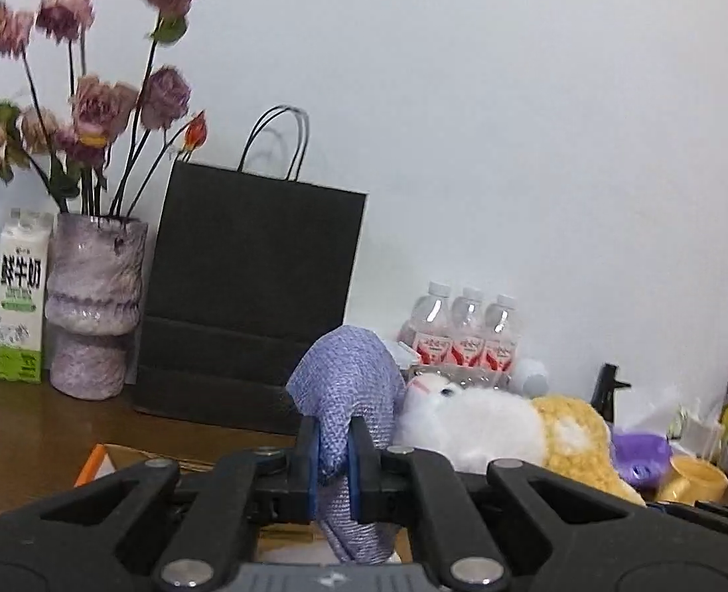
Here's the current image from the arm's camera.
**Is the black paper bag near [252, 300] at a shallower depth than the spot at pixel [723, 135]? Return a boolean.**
true

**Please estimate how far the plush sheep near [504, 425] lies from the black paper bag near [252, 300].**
approx. 0.465m

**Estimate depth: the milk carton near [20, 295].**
approx. 0.544m

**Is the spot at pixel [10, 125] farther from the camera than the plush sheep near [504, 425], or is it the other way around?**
the spot at pixel [10, 125]

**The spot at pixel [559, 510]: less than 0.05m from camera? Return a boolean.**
false

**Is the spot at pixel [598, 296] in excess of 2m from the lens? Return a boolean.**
false

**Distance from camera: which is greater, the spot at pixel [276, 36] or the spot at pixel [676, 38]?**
the spot at pixel [676, 38]

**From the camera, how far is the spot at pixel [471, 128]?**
approx. 0.750m

